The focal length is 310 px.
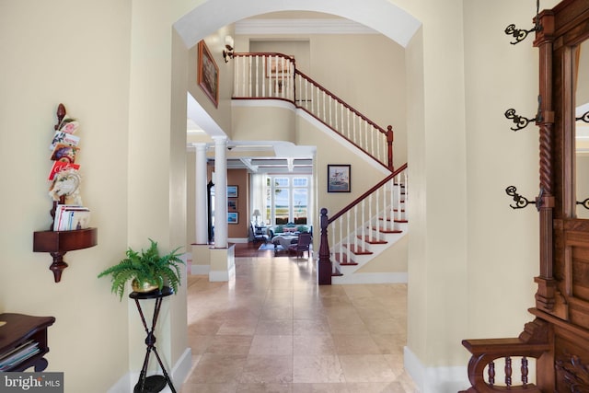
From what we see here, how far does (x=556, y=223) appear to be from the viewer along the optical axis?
150cm

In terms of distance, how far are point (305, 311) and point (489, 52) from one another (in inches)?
136

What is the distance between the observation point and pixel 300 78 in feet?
24.9

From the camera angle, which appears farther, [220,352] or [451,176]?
[220,352]

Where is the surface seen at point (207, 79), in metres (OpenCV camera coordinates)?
(-1.28, -1.72, 4.52)

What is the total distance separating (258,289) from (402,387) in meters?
3.17

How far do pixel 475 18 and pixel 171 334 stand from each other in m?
3.27

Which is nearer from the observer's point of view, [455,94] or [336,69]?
[455,94]

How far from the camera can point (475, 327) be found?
227cm

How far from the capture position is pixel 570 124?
1.46 meters

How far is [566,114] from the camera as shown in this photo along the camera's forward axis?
4.81 feet

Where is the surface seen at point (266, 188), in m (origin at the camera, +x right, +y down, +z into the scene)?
(-1.27, -0.37, 13.92)

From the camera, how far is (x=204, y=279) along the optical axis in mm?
5961

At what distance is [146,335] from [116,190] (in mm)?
1118

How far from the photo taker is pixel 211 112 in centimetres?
481

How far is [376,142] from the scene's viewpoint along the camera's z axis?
7348 mm

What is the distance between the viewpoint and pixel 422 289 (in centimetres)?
237

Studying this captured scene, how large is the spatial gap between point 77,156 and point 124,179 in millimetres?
433

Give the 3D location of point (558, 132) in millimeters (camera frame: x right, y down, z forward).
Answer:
(1281, -313, 1496)

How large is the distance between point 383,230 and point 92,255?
476cm

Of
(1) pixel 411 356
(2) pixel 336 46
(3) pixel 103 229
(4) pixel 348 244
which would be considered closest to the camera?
(3) pixel 103 229

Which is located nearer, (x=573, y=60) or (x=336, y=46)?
(x=573, y=60)

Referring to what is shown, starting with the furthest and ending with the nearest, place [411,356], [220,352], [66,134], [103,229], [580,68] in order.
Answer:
[220,352]
[411,356]
[103,229]
[66,134]
[580,68]
